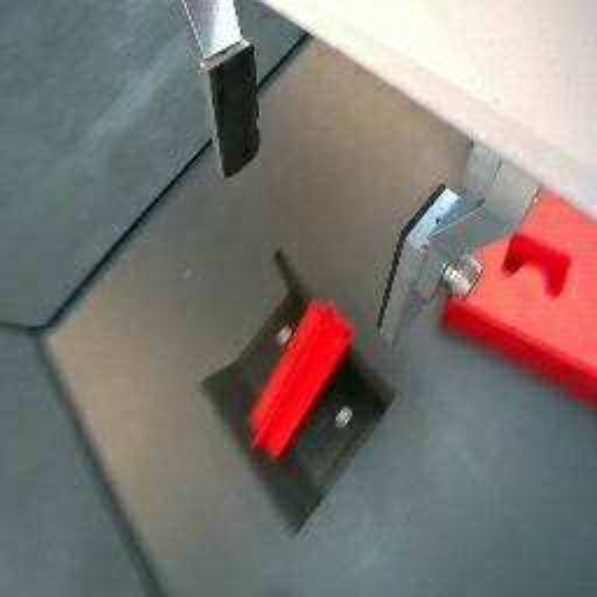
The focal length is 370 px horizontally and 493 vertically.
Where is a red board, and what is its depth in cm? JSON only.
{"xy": [322, 336], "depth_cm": 25.4}
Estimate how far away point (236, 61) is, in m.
0.139
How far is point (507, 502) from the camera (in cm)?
28.2
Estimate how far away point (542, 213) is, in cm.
28.0
